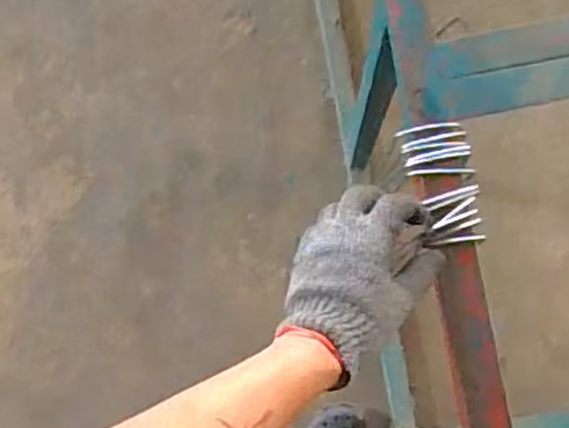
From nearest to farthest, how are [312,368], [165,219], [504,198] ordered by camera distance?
[312,368]
[504,198]
[165,219]

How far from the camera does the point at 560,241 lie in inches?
50.64

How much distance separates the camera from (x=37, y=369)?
137.6 centimetres

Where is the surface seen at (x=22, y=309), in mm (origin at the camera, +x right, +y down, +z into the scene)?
(-536, 194, 1404)

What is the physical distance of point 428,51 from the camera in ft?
2.04

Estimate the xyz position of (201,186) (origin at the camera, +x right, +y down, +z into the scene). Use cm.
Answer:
(-16.8, -5.6, 139.3)

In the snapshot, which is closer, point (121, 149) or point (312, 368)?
point (312, 368)

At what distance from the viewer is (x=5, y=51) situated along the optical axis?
144.3cm

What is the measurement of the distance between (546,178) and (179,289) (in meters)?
0.73

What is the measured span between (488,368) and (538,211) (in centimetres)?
78.1

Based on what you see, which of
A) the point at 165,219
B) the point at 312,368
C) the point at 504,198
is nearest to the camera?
the point at 312,368

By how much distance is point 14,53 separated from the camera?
1444mm

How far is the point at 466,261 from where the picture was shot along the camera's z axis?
59.2 cm

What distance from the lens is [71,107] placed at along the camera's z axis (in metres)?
1.43

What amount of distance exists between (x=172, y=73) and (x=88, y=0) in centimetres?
24.2

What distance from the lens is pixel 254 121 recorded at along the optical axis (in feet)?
4.47

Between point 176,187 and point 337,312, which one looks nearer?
point 337,312

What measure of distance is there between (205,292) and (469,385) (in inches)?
34.14

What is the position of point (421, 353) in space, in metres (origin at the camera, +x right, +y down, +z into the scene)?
(0.116, 0.118, 0.595)

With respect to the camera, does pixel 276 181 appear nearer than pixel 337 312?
No

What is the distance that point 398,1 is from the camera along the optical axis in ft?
2.05

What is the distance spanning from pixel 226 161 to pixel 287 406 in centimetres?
95.6

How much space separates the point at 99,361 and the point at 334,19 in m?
0.83
